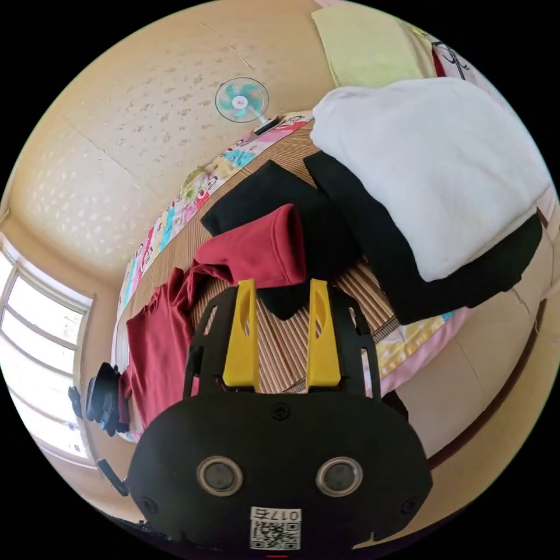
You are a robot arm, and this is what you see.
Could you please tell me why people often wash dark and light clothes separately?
Dark clothes can release dye in the wash, which may stain lighter ones.

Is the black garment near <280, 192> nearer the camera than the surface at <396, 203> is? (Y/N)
N

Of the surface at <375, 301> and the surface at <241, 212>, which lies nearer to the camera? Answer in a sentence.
Between the surface at <375, 301> and the surface at <241, 212>, the one closer to the camera is the surface at <375, 301>.

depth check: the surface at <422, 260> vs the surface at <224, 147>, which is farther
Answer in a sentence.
Comparing how far the surface at <422, 260> and the surface at <224, 147> are from the camera, the farther is the surface at <224, 147>.

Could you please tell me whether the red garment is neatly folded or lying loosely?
The red garment is lying loosely and isn't neatly folded.

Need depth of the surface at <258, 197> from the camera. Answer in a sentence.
In camera coordinates, the surface at <258, 197> has a depth of 25.1 cm.

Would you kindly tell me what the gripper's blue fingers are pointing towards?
The gripper's fingers are actually yellow rather than blue, and they point towards the clothing on the mat.

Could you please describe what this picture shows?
A gripper with yellow fingers is held over a slatted mat on a bed-like surface, with red, black and white clothing or fabric lying on it and a fan and a window in the room beyond.

